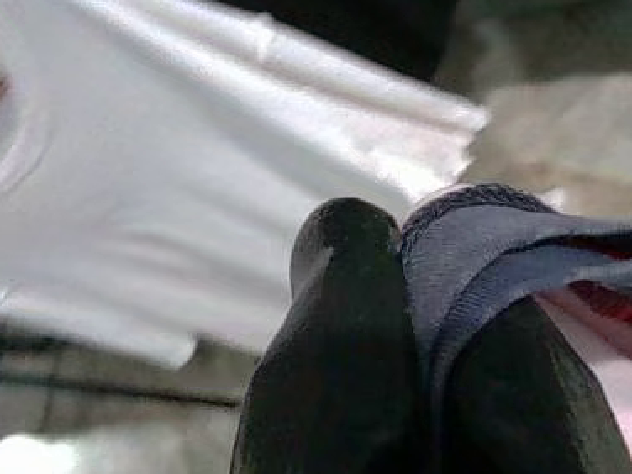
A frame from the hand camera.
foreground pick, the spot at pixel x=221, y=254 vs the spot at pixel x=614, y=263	The spot at pixel x=614, y=263
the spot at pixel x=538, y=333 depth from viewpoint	6.3 cm
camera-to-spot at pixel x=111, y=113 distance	51.6 cm
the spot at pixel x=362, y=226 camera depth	8.1 cm
